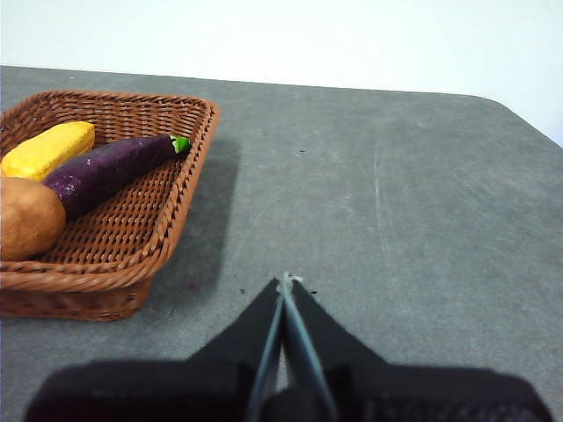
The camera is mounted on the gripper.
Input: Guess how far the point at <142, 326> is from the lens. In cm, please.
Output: I'd estimate 25.5 centimeters.
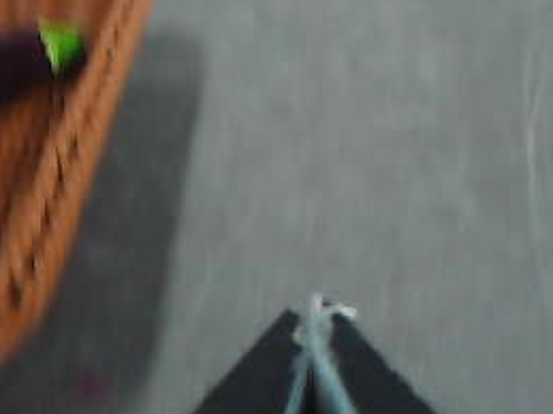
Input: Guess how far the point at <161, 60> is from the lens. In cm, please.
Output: I'd estimate 48.0 centimeters.
